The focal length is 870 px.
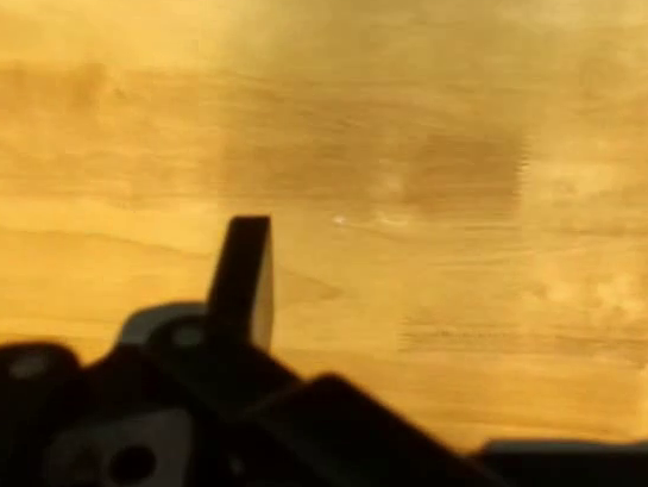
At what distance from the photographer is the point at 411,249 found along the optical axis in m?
0.44

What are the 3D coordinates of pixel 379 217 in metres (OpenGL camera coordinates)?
(0.028, 0.013, -0.441)

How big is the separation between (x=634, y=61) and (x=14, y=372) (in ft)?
1.18

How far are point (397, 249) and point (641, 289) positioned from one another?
0.12 metres

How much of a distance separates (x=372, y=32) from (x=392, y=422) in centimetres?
33.6

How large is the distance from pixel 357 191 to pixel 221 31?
0.336 feet

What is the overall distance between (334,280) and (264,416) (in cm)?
36.3

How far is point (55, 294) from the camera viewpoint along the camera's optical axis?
0.48 metres

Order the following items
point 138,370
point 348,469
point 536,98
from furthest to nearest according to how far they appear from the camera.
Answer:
point 536,98
point 138,370
point 348,469

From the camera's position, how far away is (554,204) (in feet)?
1.40

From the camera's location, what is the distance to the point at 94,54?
42.5 cm

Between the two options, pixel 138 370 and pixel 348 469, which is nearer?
pixel 348 469

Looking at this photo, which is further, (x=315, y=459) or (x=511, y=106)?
(x=511, y=106)

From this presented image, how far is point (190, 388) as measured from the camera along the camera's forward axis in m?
0.10

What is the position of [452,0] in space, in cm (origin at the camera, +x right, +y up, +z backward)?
(6.0, 11.3, -39.6)

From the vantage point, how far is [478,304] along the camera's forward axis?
44.9 centimetres

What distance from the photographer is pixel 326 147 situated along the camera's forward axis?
0.43 metres

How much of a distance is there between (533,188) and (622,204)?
0.145 feet

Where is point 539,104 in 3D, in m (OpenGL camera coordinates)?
(0.103, 0.067, -0.410)

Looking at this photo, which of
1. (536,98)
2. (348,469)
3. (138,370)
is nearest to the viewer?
(348,469)

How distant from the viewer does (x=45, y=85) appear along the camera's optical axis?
1.421 feet

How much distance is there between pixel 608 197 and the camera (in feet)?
1.39

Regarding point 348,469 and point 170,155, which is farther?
point 170,155
